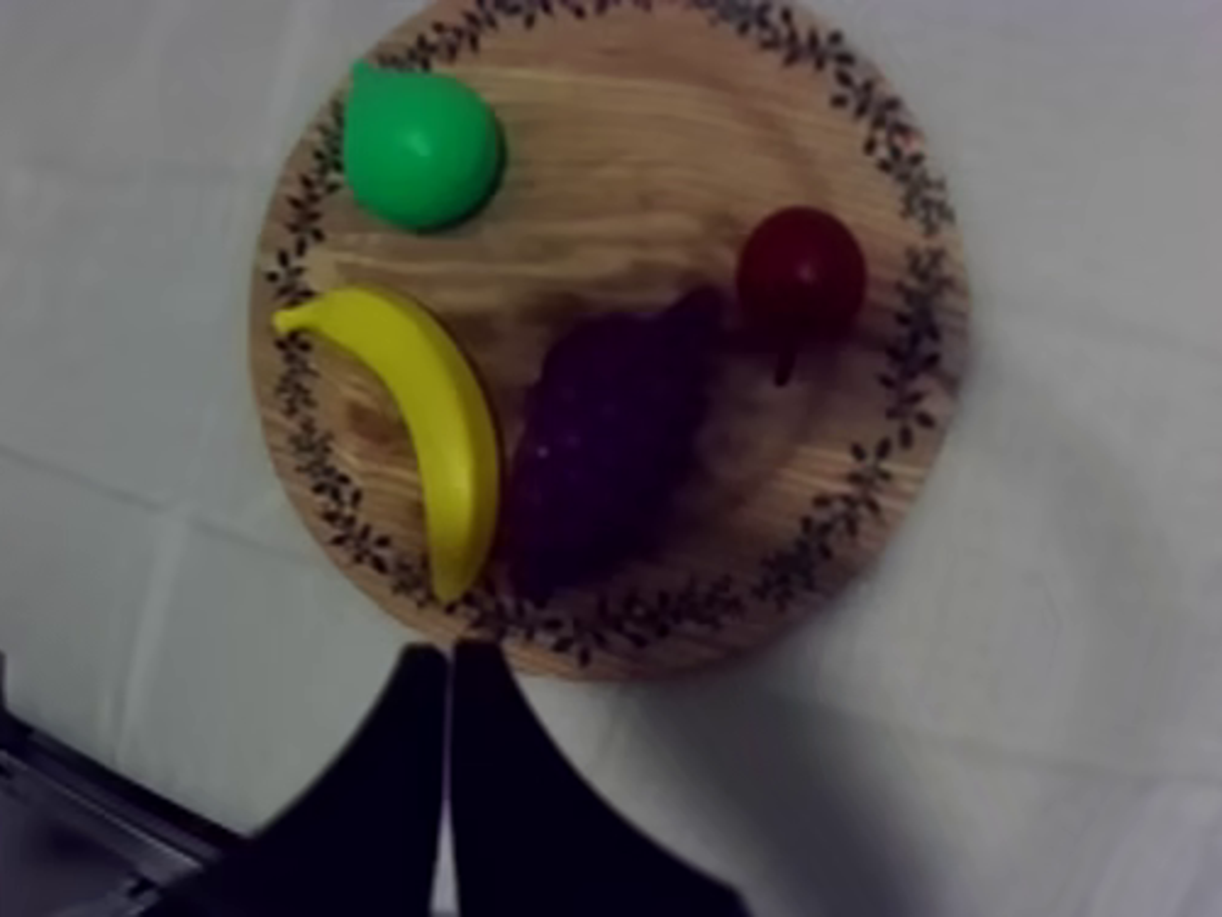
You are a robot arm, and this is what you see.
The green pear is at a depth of 35.1 centimetres.
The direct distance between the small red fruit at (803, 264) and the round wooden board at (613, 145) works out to 10.8 centimetres.
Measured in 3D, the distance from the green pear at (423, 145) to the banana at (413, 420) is 10.7 centimetres.
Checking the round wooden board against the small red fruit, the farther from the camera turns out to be the round wooden board.
